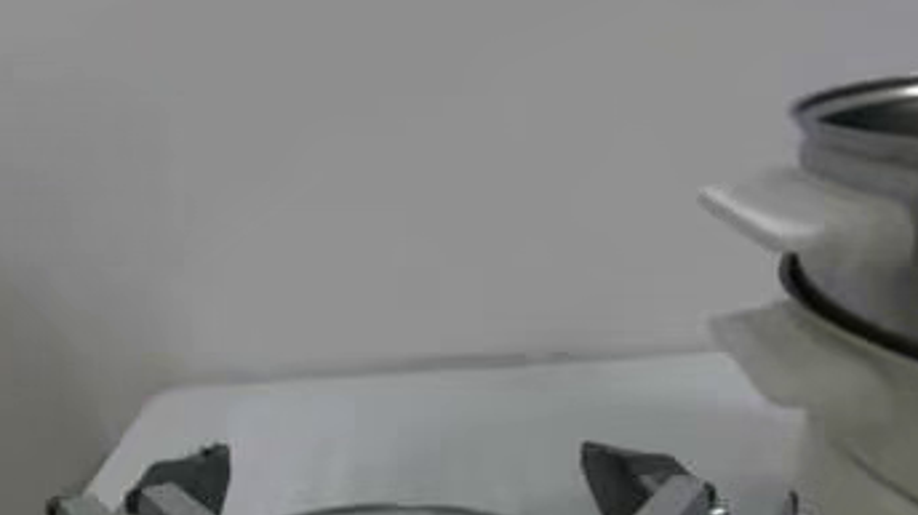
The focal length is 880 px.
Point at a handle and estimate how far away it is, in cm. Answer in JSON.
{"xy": [796, 212], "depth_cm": 31.2}
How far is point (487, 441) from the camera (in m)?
0.57
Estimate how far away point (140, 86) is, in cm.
66.4
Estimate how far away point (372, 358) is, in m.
0.70
